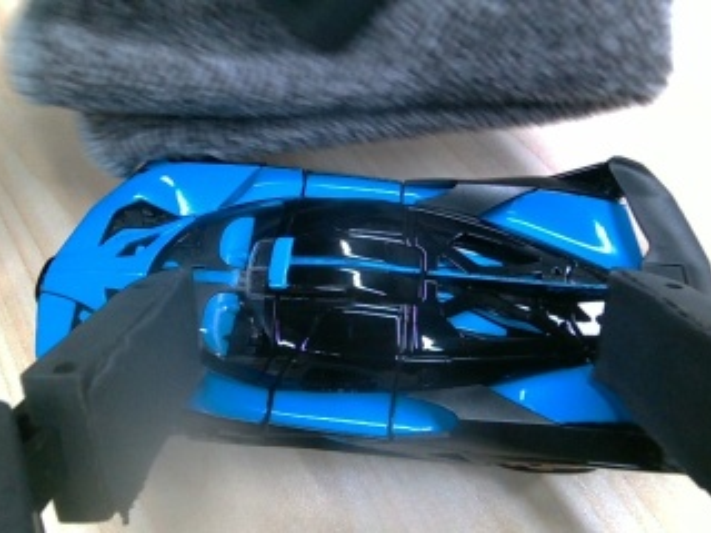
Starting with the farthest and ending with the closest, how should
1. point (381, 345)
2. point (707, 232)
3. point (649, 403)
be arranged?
point (707, 232) → point (381, 345) → point (649, 403)

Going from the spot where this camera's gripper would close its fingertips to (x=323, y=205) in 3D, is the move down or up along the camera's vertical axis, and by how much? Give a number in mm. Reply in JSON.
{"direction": "up", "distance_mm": 20}

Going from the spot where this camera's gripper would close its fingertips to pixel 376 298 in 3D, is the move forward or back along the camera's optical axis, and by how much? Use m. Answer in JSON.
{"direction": "back", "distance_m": 0.018}

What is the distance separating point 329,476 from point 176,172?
0.083 metres

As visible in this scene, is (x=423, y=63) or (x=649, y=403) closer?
(x=649, y=403)

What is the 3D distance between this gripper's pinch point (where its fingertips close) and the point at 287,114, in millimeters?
51

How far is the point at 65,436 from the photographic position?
0.062 m

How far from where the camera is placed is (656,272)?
90 mm

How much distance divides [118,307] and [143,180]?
0.183 feet

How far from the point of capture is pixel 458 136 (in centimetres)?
15.8

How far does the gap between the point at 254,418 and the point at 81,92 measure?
0.284 feet

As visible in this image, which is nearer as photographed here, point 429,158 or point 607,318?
point 607,318

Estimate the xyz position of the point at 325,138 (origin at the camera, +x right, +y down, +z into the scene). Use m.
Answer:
(-0.008, -0.032, 0.123)

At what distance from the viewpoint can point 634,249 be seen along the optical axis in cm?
10.2

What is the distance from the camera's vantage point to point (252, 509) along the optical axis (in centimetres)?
10.8

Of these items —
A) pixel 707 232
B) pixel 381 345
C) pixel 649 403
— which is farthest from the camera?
pixel 707 232

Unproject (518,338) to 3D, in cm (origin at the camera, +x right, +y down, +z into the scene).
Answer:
(3.2, 1.4, 9.6)

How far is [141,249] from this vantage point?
0.113 meters

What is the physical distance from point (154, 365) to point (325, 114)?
7.2 cm

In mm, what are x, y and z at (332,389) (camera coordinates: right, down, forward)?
(-5, 24, 96)

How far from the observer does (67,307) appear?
97 millimetres

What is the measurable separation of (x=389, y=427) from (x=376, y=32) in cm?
8.3

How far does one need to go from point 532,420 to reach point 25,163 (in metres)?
0.163

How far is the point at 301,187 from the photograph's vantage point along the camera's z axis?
118 mm

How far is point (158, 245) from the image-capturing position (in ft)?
0.371

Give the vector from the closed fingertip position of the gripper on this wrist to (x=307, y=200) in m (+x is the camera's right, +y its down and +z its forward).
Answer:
(-0.020, -0.022, 0.002)

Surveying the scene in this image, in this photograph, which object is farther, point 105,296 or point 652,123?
point 652,123
